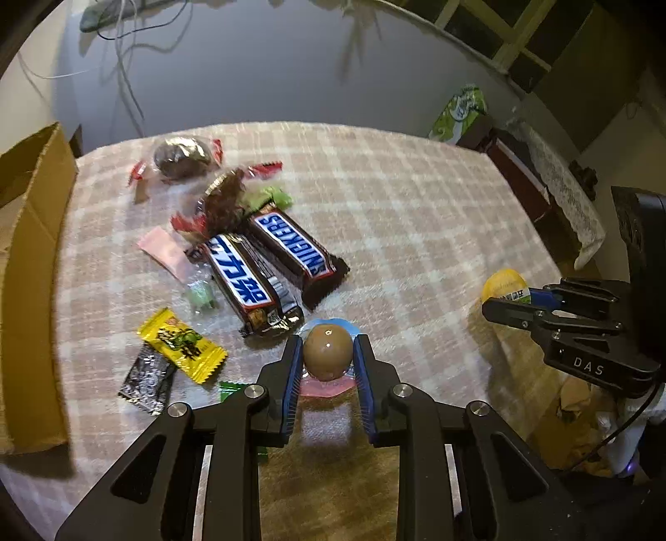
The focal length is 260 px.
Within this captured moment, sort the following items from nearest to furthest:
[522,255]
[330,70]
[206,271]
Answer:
[206,271]
[522,255]
[330,70]

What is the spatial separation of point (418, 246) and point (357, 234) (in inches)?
2.32

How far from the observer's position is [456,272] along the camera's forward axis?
0.217 meters

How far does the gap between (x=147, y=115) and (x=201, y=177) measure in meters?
0.525

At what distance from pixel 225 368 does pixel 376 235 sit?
0.497 feet

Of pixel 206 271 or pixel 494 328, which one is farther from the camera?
pixel 494 328

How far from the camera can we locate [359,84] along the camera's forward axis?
57.2 centimetres

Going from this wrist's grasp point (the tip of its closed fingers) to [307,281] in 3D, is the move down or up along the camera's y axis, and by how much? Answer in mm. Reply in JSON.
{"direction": "up", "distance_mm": 32}

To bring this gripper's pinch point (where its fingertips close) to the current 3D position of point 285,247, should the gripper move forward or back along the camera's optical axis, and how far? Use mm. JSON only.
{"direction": "forward", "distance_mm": 23}

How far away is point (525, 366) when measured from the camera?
194 millimetres

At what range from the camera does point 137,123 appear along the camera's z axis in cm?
42.5

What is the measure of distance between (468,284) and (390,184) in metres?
0.126

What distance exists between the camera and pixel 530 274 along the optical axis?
266 millimetres

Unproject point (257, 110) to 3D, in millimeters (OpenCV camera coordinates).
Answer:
(-188, -439, 556)

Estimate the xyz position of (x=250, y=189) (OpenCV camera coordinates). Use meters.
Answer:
(-0.062, -0.069, 0.190)

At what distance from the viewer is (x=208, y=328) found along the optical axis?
138 millimetres

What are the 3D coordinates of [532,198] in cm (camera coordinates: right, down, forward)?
(70.6, -26.8, 64.5)

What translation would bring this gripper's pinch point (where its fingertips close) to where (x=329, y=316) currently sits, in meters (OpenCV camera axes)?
(0.001, -0.009, 0.034)

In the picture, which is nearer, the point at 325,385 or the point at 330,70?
the point at 325,385

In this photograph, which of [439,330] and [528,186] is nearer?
[439,330]

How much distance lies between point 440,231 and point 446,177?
0.109 meters

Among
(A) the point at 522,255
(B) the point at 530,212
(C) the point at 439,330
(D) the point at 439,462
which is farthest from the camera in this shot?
(B) the point at 530,212

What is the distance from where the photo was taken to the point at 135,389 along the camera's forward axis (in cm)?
10.0

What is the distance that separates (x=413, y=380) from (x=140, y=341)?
179 millimetres

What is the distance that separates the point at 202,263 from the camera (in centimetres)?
15.2

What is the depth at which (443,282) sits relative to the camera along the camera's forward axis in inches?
8.18

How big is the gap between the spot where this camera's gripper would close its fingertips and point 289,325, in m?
0.032
